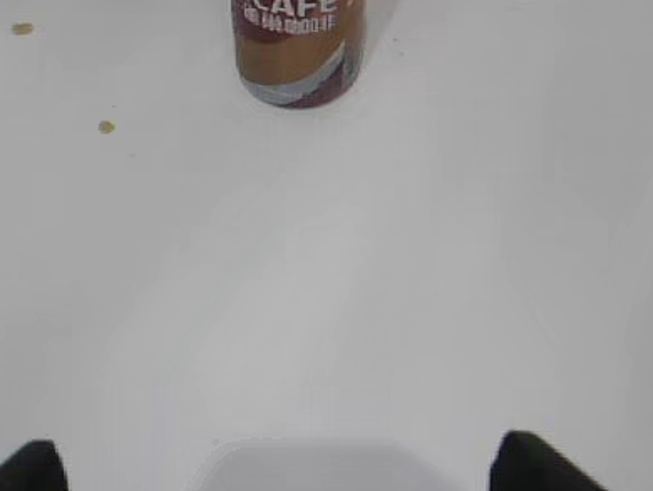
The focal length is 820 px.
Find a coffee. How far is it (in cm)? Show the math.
Location: (295, 29)
Edge pixels: (233, 34), (365, 34)
Apparent size = 365 − 233 = 132 px
Real size ≈ 6.4 cm
Distance from the camera = focal length × real size ÷ apparent size = 820 × 6.4 ÷ 132 = 39.8 cm
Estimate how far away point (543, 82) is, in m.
0.419
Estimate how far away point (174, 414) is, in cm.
32.0
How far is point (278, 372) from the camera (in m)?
0.331
